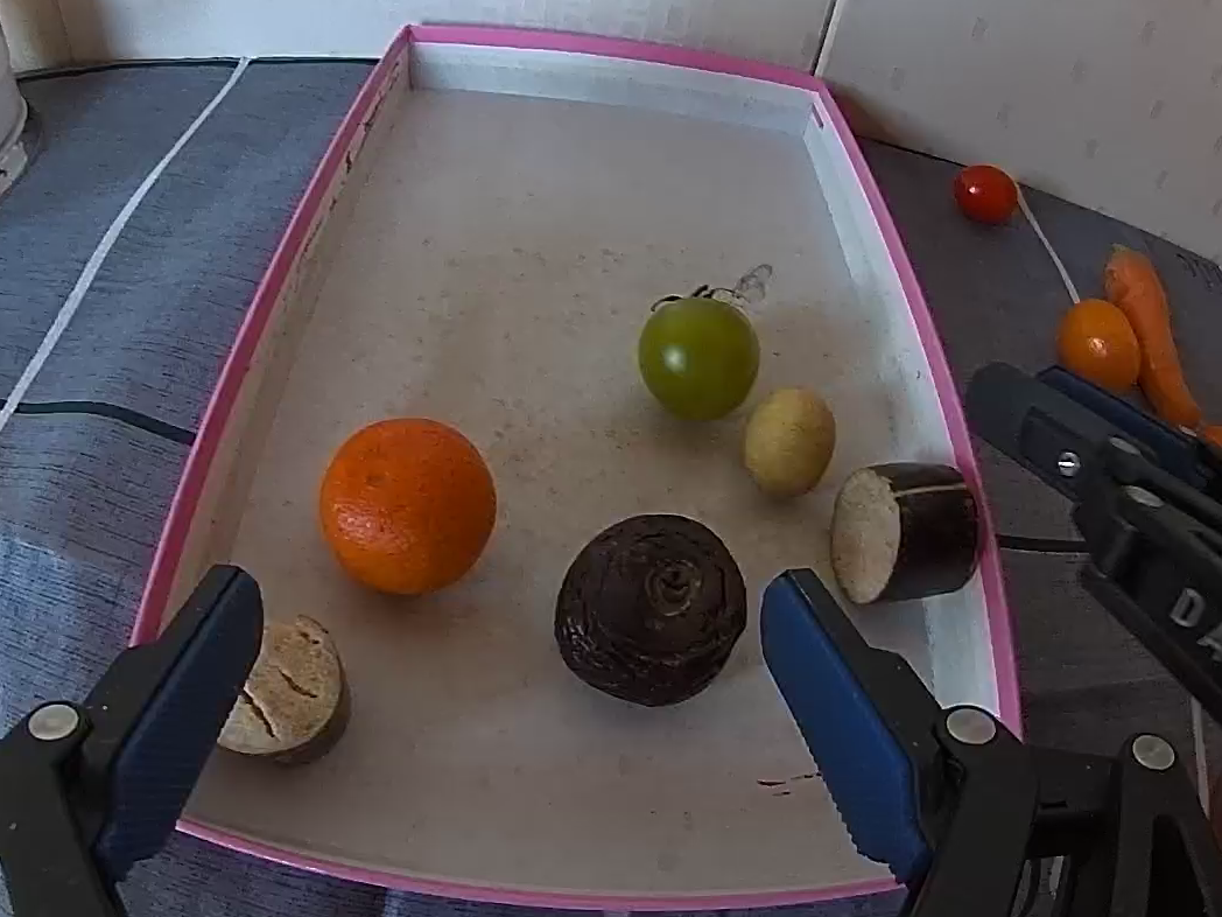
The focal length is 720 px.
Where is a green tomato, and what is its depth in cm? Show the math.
Location: (700, 354)
Endpoints: (698, 296), (698, 419)
Apparent span = 419 - 296 = 123 px
Real span ≈ 3.2 cm
Depth = focal length × real span / apparent span = 720 × 3.2 / 123 = 18.7 cm
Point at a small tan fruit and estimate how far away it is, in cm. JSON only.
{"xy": [791, 433], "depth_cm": 16.9}
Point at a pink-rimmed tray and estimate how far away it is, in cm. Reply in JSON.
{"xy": [492, 222], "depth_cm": 24.4}
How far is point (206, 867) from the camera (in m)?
0.12
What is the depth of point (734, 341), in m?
0.18
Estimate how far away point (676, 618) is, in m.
0.14
